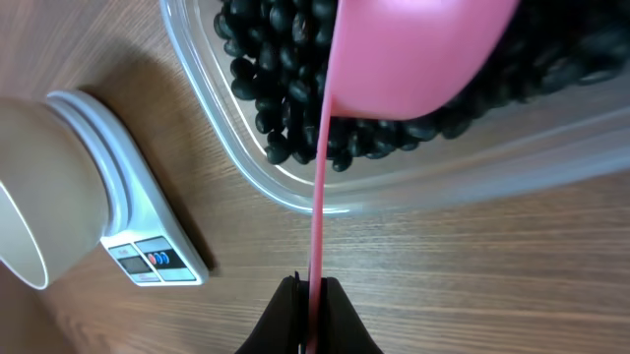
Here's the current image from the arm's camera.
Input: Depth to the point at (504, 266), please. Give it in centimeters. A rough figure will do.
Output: 16 cm.
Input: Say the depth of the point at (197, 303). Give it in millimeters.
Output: 360 mm.
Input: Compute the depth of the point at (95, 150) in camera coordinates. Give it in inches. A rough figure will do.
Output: 10 in.
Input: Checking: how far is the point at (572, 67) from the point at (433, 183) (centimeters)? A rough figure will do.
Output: 5 cm.
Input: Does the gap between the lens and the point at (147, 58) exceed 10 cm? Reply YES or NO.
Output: YES.
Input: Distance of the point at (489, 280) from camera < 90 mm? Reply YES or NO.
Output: NO.
